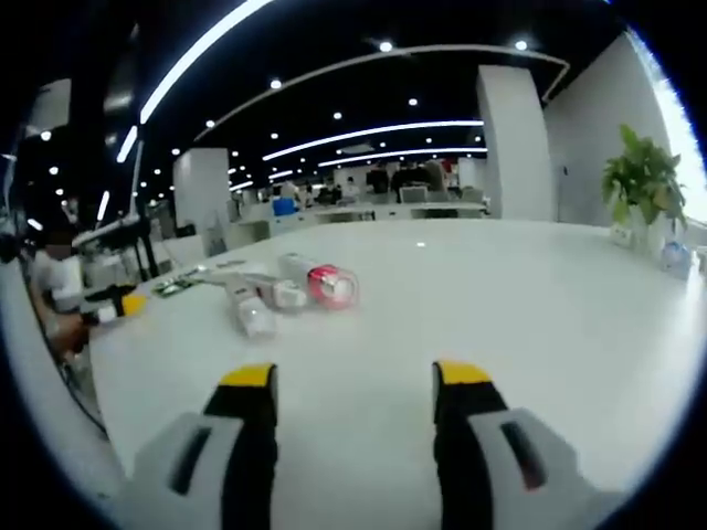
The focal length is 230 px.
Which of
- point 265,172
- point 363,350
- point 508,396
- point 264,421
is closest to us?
point 264,421

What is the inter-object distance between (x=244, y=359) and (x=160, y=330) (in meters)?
0.16

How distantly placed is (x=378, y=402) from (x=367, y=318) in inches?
4.52

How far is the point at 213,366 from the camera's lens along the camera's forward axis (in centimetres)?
15.8

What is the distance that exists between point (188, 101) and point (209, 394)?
150.74 inches

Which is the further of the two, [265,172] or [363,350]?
[265,172]

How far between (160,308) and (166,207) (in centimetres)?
507.6

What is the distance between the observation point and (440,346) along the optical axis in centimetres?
17.3

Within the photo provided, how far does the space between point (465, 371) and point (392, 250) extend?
474 mm

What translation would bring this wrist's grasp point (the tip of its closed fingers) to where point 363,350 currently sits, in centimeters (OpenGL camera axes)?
(-0.4, -1.4, -5.2)

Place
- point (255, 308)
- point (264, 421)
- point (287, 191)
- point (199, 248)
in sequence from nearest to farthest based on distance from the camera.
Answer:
point (264, 421), point (255, 308), point (199, 248), point (287, 191)

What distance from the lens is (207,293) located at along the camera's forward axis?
0.35m

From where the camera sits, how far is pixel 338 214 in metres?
2.90

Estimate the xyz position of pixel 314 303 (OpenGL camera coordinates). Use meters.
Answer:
(-0.050, -0.048, -0.283)

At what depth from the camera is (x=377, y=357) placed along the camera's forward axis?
0.17 metres

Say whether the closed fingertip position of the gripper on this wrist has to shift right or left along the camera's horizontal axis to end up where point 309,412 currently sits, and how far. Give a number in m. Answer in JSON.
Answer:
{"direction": "left", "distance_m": 0.038}

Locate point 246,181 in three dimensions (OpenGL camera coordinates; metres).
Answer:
(-2.606, 2.014, -4.935)

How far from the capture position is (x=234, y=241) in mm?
3214

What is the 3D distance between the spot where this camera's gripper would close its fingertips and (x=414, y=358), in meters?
0.05

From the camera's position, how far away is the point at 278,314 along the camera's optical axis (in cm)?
25.8

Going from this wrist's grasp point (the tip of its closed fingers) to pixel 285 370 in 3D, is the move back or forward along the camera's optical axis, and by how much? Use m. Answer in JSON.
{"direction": "forward", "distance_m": 0.031}

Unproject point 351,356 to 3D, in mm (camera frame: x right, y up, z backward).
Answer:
(-2, -72, -174)

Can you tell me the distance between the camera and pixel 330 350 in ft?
0.60

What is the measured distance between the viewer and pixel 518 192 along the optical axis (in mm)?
1820

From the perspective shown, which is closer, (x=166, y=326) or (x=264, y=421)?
(x=264, y=421)

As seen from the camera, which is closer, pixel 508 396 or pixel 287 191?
pixel 508 396

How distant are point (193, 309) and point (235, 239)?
3.38 metres
